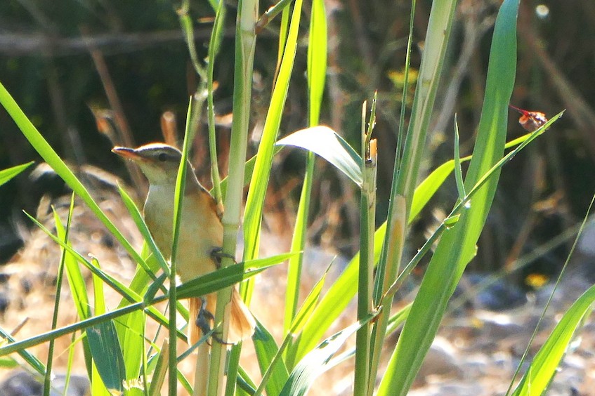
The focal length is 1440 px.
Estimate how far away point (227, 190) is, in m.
0.672
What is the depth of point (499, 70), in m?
0.668
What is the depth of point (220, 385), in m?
0.669
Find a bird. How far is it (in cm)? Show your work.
Pixel: (191, 233)
Edge pixels: (149, 144), (233, 342)
Apparent span = √((233 - 149)² + (342 - 144)²) = 215 px
Physical span ≈ 14.3 cm
Distance from the camera = focal length × physical span / apparent span = 1440 × 14.3 / 215 = 95.8 cm
